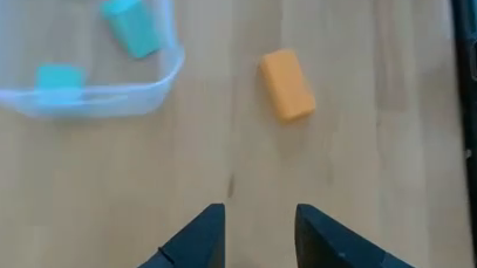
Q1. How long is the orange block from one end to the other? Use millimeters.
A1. About 65 mm, I think.

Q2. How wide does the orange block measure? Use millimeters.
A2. I'd estimate 33 mm.

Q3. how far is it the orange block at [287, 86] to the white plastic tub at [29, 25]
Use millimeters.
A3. That's roughly 228 mm.

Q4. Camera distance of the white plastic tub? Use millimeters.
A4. Its depth is about 321 mm.

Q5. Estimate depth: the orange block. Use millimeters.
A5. I'd say 340 mm.

